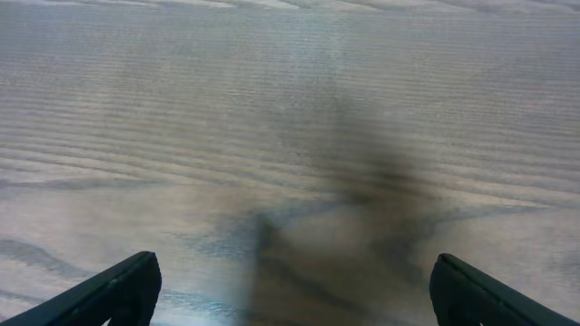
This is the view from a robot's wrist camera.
Input: Tell me the distance from the viewpoint to the surface at <5, 255>. No need to be exact. Tell me briefly.
Output: Looks like 19 centimetres.
Input: Estimate how far from the lens the surface at <243, 208> is. No need to be exact. Tell me briefly.
Output: Somewhere near 20 centimetres.
Input: From where this photo was taken, how far away is the surface at <527, 18>? No need to be exact. Tell me briefly.
Output: It's roughly 25 centimetres from the lens.
Input: depth from camera for the surface at <329, 162>
No need to be exact. Tell me briefly.
Output: Depth: 21 centimetres.
Input: Compute the depth of the surface at <246, 293> in camera coordinates. No need to be exact. Tell me briefly.
Output: It's about 17 centimetres away.
